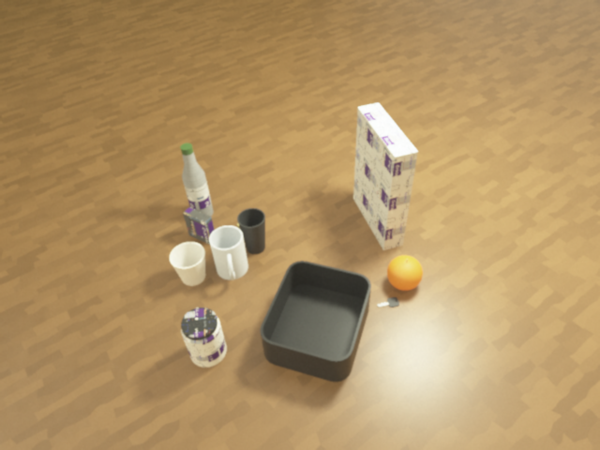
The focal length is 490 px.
**Question:** What's the distance from my viewpoint to the cup at (187, 259)? Measure in cm.
**Answer:** roughly 122.7 cm

**Question:** Distance of the bin at (317, 321) from the lens? Measure in cm.
**Answer:** roughly 111.8 cm

**Question:** I want to know how far point (269, 350) is from the camera. Measure in cm.
**Answer:** roughly 101.0 cm

**Question:** From the camera, how far is the mug at (231, 256)? Measure in cm.
**Answer:** roughly 115.8 cm

**Question:** Point (385, 196) — depth? Measure in cm.
**Answer:** roughly 116.0 cm

**Question:** What's the camera's distance to the box at (199, 224)? Measure in cm.
**Answer:** roughly 126.6 cm

**Question:** What's the distance from my viewpoint to point (353, 322)? Measure in cm.
**Answer:** roughly 111.0 cm

